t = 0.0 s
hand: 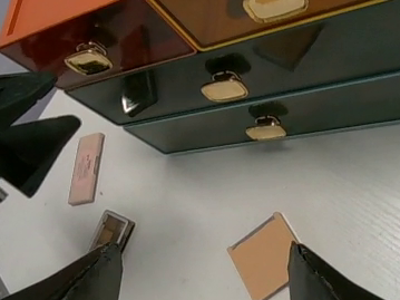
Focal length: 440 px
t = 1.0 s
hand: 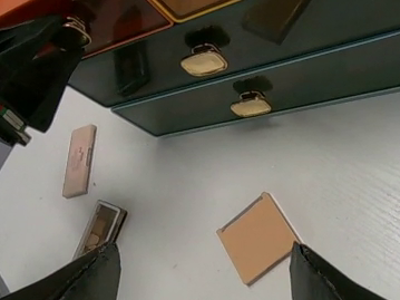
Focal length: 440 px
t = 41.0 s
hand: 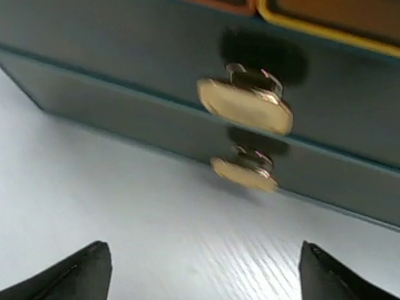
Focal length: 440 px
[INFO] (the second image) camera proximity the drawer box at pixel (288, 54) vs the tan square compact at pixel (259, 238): the drawer box
